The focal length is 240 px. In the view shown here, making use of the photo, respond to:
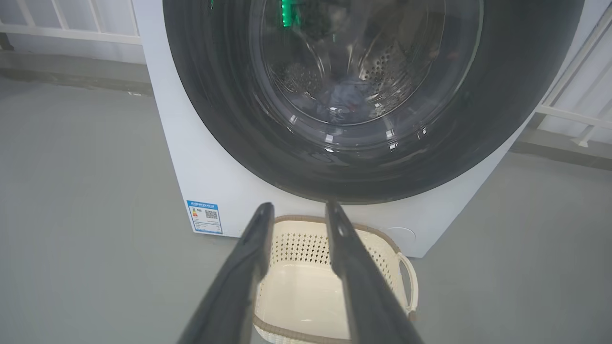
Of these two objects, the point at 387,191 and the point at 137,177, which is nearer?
the point at 387,191

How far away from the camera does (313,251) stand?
0.540 m

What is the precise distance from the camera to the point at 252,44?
313 millimetres

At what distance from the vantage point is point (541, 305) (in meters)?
0.507

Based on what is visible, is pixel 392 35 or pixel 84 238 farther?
pixel 84 238

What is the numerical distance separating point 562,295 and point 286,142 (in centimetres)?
76.1

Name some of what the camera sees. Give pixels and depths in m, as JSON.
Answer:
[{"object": "basket", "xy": [306, 296], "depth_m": 0.503}]

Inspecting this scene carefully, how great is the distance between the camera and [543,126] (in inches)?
46.45

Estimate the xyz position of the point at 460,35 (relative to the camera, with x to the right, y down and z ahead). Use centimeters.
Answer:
(18.9, -16.0, 28.1)

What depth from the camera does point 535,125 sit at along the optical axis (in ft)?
3.884

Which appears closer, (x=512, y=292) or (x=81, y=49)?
(x=512, y=292)

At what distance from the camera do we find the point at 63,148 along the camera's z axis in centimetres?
70.5

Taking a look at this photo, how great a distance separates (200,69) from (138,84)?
868mm

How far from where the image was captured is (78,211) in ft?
1.863

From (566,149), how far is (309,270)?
4.744ft

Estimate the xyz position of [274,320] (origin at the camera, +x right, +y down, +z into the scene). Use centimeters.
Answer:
(-6.2, 30.4, 45.6)

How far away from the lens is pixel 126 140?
77.1 cm

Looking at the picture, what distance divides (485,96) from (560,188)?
102.1 centimetres
